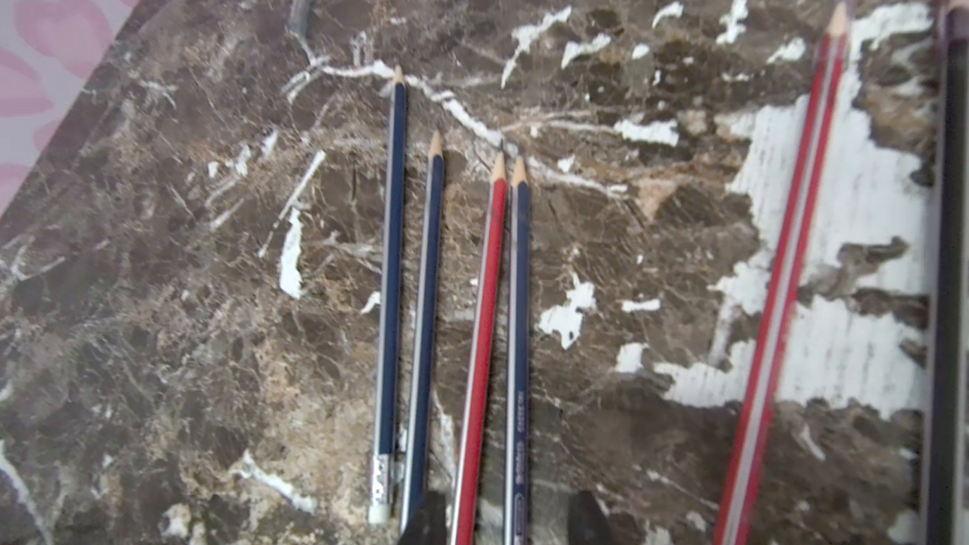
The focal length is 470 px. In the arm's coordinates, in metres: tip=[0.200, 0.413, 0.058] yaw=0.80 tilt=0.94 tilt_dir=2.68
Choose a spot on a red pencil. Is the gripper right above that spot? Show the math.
Red pencil: pixel (485, 314)
Where the gripper would land: (570, 504)
Gap right in the picture ≈ -0.025 m
Gap up in the picture ≈ 0.055 m
Picture right, in the arm's axes = (cos(yaw), sin(yaw)) = (cos(0.80), sin(0.80)) = (0.697, 0.717)
Picture up, in the arm's axes = (-sin(yaw), cos(yaw)) = (-0.717, 0.697)
Move = gap right × picture right + gap up × picture up = -0.025 × (0.697, 0.717) + 0.055 × (-0.717, 0.697) = (-0.057, 0.020) m
Target = tip + move = (0.200, 0.413) + (-0.057, 0.020) = (0.143, 0.433) m
Length of the move = √((-0.057)² + 0.020²) = 0.060 m
Lined up (within 0.02 m)? 0.060 ≥ 0.02, so no
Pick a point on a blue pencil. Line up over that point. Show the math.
Blue pencil: pixel (391, 270)
Where the gripper would land: (570, 504)
Gap right in the picture ≈ -0.065 m
Gap up in the picture ≈ 0.075 m
Picture right, in the arm's axes = (cos(yaw), sin(yaw)) = (cos(0.80), sin(0.80)) = (0.697, 0.717)
Picture up, in the arm's axes = (-sin(yaw), cos(yaw)) = (-0.717, 0.697)
Move = gap right × picture right + gap up × picture up = -0.065 × (0.697, 0.717) + 0.075 × (-0.717, 0.697) = (-0.099, 0.006) m
Target = tip + move = (0.200, 0.413) + (-0.099, 0.006) = (0.101, 0.419) m
Length of the move = √((-0.099)² + 0.006²) = 0.099 m
Lined up before moving (within 0.02 m)? 0.099 ≥ 0.02, so no
